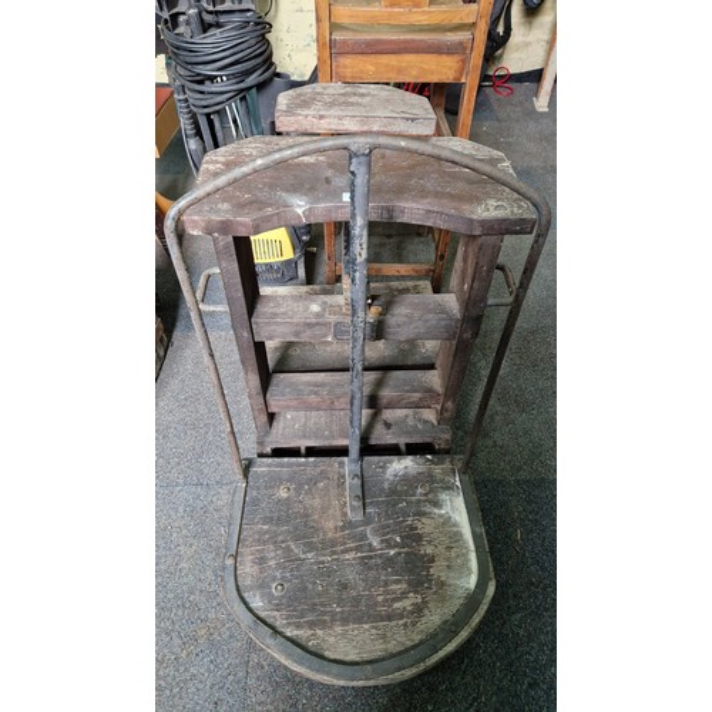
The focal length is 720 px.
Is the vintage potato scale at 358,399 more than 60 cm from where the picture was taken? yes
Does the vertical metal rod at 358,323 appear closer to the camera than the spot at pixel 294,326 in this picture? yes
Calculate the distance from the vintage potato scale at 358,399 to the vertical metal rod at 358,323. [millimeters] 178 mm
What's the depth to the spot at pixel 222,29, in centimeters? 172.9 cm
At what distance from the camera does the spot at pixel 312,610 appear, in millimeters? 1257 mm
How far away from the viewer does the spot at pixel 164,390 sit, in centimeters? 178.8 cm
